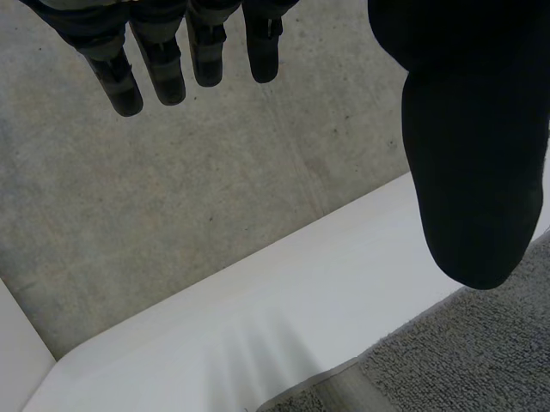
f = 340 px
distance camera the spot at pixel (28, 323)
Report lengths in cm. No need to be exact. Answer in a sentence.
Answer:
The camera is separated from the spot at pixel (28, 323) by 57 cm.
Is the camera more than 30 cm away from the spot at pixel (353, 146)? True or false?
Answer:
True
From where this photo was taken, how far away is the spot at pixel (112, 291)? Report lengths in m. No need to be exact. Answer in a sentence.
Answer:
The camera is separated from the spot at pixel (112, 291) by 0.62 m.
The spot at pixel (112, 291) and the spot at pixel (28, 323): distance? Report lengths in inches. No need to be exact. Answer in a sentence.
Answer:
A string stretched from the spot at pixel (112, 291) to the spot at pixel (28, 323) would measure 5 in.
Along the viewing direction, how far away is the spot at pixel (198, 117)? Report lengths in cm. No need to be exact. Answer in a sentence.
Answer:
In camera coordinates, the spot at pixel (198, 117) has a depth of 63 cm.
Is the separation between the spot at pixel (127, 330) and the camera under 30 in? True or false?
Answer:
True
